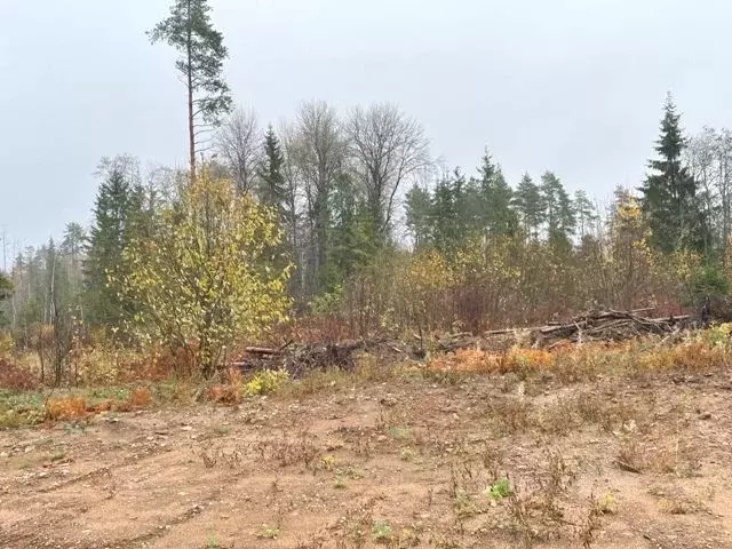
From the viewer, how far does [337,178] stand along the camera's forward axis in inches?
1610

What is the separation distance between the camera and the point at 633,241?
1847 cm

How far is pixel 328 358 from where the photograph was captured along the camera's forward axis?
10.7m

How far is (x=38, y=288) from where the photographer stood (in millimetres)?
55219

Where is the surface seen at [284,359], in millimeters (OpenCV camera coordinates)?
(-1441, 1501, 10914)

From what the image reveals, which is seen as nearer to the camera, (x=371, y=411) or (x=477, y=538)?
(x=477, y=538)

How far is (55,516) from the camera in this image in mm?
4215

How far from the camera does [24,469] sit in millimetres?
5406

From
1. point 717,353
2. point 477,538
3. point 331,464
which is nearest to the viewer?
point 477,538

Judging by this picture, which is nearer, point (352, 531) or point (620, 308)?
point (352, 531)

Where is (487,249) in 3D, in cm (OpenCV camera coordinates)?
(424, -86, 2156)

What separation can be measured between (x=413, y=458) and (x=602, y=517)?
5.72ft

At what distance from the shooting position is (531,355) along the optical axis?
8594mm

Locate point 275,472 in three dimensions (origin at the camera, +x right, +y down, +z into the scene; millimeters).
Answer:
(-729, 1591, 4965)

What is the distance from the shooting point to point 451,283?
58.3 feet

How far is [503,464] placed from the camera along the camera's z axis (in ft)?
15.6

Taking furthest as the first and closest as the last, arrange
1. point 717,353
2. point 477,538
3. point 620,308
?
point 620,308 > point 717,353 > point 477,538

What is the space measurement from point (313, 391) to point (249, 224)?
3.09 m

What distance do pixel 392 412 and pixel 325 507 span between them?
2.53 metres

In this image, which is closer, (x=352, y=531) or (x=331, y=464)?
(x=352, y=531)

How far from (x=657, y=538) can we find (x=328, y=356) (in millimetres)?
7627

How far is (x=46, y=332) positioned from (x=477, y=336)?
8846mm

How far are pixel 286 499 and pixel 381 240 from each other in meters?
32.9
